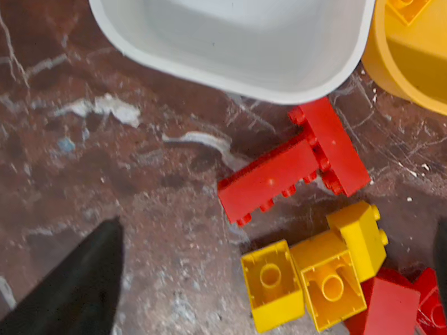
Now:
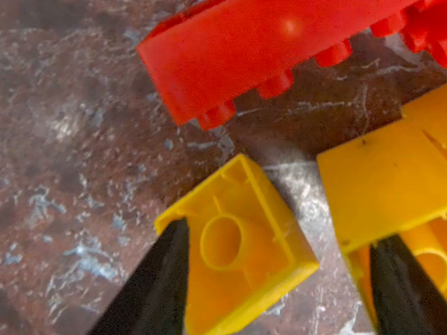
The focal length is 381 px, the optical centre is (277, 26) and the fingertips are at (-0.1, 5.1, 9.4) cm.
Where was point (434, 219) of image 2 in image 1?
[333, 263]
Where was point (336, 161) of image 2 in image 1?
[297, 245]
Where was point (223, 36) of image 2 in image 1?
[246, 187]
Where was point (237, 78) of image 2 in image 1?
[250, 205]
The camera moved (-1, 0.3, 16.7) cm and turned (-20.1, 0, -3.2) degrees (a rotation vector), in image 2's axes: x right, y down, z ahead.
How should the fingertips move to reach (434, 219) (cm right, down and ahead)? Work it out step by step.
Same point in image 1: (333, 263)
Lens distortion: small
With the camera's turn undone = (333, 263) rotated by (20.1, 0, 3.2) degrees = (317, 108)
Parallax in x = 317 - 434 = -117 px
Pixels from centre = 317 - 277 = 40 px
Depth = (focal length * move right - pixels from centre * move ahead) / parallax = (381 * (-1) - 40 * 16.7) / (-117) = (-381 - 668) / (-117) = -1049 / (-117) = 9.0 cm
Right of the camera ≈ 3.7 cm
Down from the camera ≈ 4.3 cm
From the fingertips = (right, down, depth) - fingertips = (3.7, 4.3, 9.0) - (-0.1, 5.1, 9.4) = (3.8, -0.8, -0.4) cm
Between the fingers? maybe
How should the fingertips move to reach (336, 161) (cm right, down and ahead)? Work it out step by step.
Same point in image 1: (297, 245)
Lens distortion: small, but non-square pixels can throw off triangulation
Depth by eye ≈ 11.4 cm
Right of the camera ≈ 1.8 cm
Down from the camera ≈ 3.8 cm
From the fingertips = (right, down, depth) - fingertips = (1.8, 3.8, 11.4) - (-0.1, 5.1, 9.4) = (1.9, -1.3, 2.0) cm
Between the fingers? no
